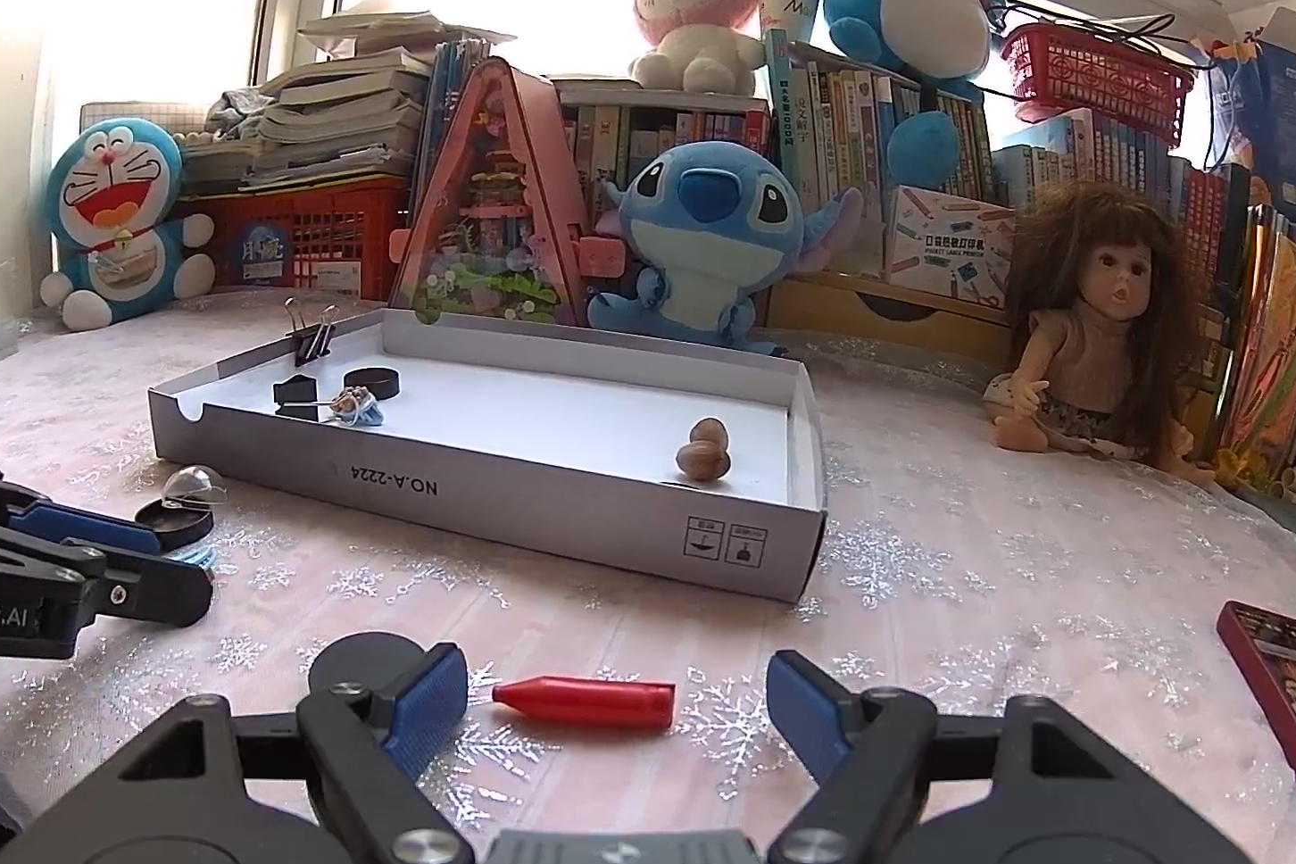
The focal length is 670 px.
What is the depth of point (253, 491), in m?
0.249
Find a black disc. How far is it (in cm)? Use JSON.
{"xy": [358, 656], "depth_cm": 16.1}
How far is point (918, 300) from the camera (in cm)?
54.9
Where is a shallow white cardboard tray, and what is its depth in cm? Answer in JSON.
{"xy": [487, 500], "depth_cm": 22.9}
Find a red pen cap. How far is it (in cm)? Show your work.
Pixel: (585, 702)
Edges: (491, 696), (673, 707)
Size in pixels = √((673 - 491)² + (707 - 696)²) = 182 px
Real size ≈ 4.6 cm
Distance from the camera = focal length × real size / size in pixels = 670 × 4.6 / 182 = 16.9 cm
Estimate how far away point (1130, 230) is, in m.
0.373
